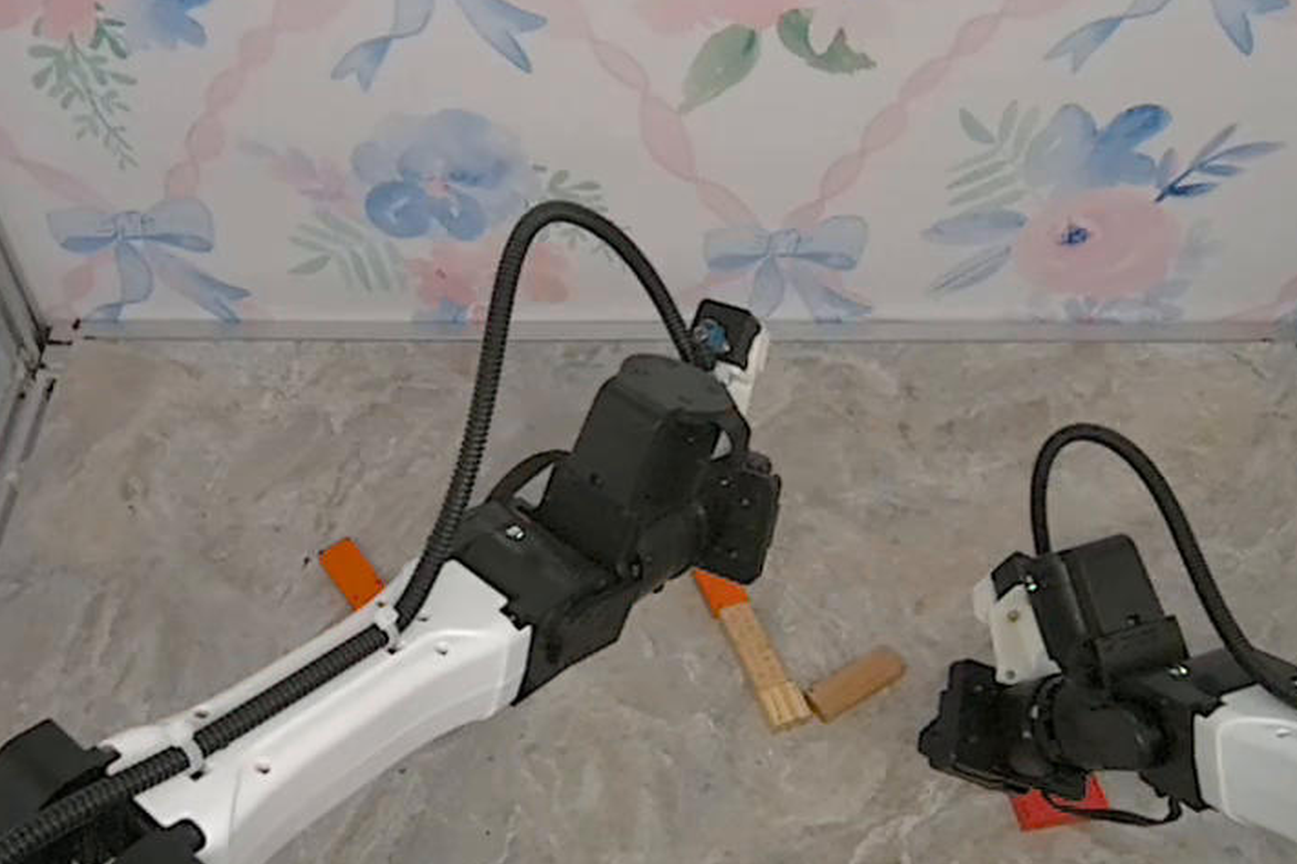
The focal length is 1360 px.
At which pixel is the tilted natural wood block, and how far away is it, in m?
(857, 682), 1.004 m
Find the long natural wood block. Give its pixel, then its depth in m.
(769, 676), 1.003 m
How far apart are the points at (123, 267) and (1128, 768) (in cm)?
93.8
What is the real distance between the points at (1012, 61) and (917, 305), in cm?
25.4
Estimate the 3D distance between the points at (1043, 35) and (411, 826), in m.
0.755
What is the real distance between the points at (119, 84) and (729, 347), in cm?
61.5
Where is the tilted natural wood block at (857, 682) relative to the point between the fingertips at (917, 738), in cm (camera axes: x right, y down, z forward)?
-2.5, -2.6, 8.3
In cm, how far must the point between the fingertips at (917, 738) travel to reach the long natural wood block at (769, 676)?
12.5
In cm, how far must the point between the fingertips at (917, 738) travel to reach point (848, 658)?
11.2
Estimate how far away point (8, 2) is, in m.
1.016
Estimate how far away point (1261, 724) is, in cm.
61.8
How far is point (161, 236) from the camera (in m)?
1.192
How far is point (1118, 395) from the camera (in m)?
1.192
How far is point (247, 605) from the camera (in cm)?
105.4
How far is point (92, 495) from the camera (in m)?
1.122
